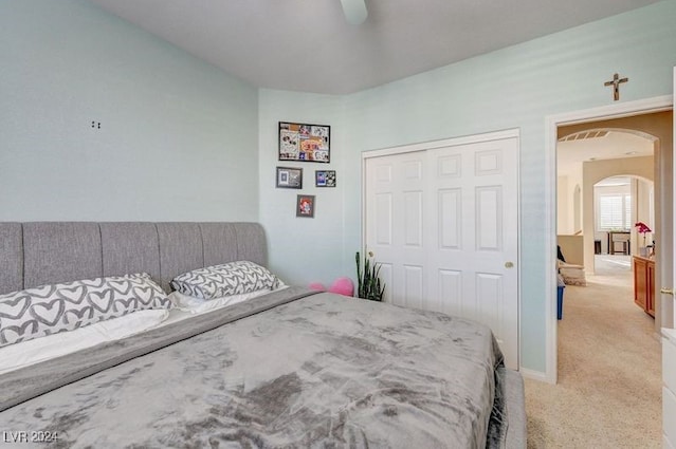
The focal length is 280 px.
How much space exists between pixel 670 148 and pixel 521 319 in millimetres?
2484

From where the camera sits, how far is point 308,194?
10.4 ft

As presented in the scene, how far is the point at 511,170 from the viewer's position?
2.37 m

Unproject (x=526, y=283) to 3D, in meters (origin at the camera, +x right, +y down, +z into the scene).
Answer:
(1.53, 0.48, 2.32)

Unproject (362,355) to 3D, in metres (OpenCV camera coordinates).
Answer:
(0.10, 0.53, 1.16)

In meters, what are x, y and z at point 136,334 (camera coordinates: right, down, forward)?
(-0.97, 0.53, 1.38)

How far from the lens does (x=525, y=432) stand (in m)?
1.18

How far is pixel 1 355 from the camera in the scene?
3.66ft

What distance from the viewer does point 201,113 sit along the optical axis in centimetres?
250

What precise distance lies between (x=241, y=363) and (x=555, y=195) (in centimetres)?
245

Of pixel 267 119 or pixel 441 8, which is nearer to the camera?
pixel 441 8

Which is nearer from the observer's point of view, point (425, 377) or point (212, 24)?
point (425, 377)

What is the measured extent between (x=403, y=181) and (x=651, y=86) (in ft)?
5.97

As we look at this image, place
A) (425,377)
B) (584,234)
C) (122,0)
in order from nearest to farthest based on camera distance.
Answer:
(425,377) → (122,0) → (584,234)

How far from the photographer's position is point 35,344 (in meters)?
1.20

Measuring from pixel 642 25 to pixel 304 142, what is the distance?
2736 mm

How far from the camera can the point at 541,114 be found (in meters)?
2.24

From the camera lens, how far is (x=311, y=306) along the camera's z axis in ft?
5.91

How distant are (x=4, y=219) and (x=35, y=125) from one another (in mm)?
554

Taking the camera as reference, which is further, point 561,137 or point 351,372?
point 561,137

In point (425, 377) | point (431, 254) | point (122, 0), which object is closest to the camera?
point (425, 377)

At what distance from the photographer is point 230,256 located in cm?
255

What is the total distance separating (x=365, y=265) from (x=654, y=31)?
9.12 ft
